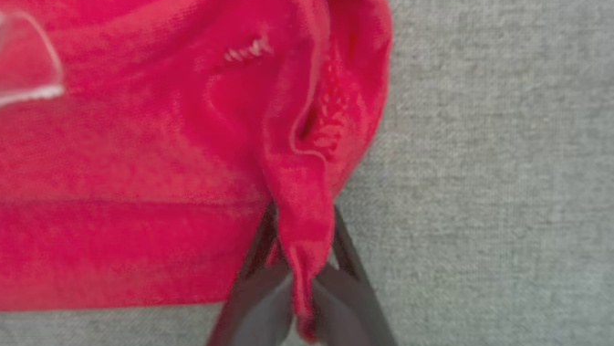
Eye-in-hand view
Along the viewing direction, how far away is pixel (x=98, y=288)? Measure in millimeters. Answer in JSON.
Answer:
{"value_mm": 102}
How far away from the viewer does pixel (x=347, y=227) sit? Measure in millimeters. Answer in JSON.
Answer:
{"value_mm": 97}
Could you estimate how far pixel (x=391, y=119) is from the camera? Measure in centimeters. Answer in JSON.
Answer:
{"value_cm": 9.2}
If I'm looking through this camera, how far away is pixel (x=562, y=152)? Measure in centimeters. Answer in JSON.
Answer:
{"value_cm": 9.3}
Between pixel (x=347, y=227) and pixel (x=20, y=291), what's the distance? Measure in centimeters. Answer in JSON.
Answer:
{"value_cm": 7.8}
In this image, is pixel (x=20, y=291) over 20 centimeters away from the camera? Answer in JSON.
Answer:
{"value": false}
